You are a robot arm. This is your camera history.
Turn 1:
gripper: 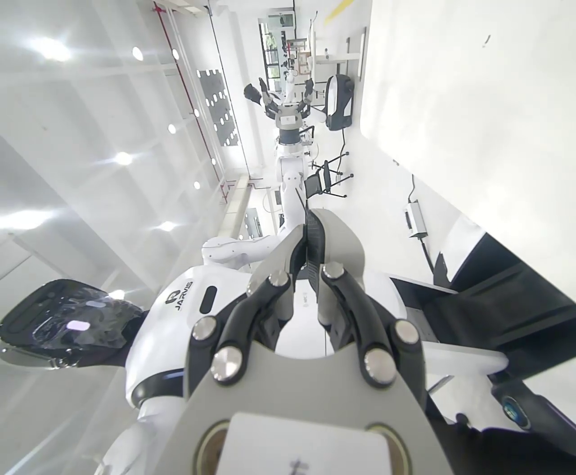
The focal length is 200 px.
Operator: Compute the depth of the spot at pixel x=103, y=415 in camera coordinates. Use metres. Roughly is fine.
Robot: About 2.9 m
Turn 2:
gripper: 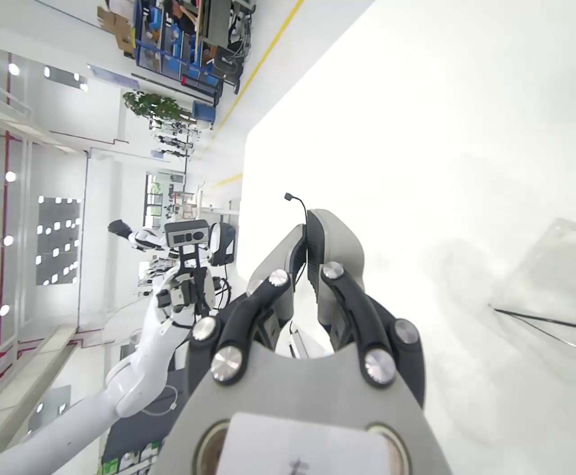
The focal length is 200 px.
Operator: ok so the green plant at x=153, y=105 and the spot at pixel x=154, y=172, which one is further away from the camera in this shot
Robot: The spot at pixel x=154, y=172
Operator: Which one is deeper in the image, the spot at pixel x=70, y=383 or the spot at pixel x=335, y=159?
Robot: The spot at pixel x=70, y=383
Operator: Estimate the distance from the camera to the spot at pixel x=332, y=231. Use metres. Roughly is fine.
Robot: About 0.1 m
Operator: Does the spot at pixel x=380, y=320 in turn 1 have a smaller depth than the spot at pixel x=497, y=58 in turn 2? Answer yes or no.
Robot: Yes
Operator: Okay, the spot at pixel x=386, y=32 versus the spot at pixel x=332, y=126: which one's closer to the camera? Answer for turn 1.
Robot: The spot at pixel x=386, y=32
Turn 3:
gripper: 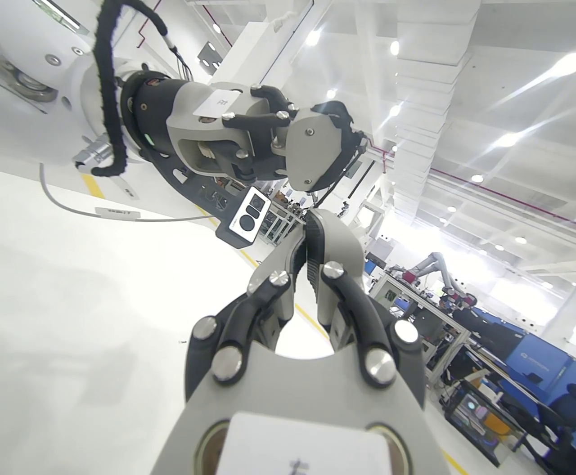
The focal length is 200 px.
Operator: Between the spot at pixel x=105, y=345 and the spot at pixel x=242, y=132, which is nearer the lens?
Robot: The spot at pixel x=242, y=132
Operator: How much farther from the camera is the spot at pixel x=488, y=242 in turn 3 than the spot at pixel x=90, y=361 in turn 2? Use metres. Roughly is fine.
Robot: 1.8 m
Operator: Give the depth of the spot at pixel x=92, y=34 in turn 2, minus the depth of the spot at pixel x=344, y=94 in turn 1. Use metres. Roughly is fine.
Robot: 0.5 m
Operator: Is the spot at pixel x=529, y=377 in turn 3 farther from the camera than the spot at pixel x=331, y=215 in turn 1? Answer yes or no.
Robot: Yes
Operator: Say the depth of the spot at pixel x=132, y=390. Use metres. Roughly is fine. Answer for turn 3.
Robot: About 0.2 m
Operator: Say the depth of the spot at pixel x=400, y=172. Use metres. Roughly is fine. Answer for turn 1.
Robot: About 1.8 m
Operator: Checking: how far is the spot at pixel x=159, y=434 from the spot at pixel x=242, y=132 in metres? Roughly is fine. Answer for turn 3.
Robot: About 0.3 m
